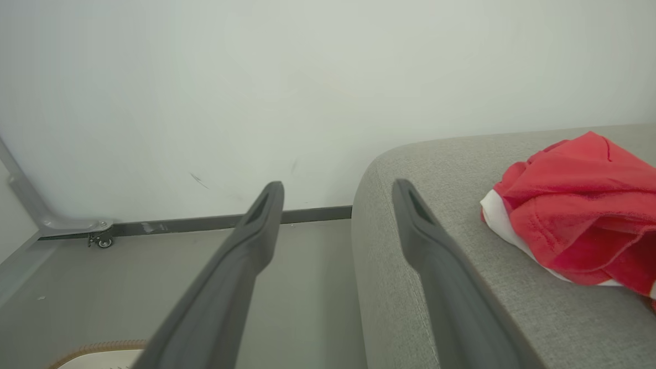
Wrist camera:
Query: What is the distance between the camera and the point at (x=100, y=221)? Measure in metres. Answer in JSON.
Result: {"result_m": 0.793}
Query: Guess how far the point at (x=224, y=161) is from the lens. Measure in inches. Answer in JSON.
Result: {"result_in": 28.6}
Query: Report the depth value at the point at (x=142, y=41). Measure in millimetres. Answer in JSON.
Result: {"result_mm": 553}
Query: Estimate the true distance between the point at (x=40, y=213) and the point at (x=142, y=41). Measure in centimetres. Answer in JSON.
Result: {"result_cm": 62.4}
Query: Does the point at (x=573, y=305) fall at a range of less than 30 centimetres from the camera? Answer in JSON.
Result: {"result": true}
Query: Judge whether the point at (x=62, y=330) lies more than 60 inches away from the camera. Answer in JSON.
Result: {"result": false}
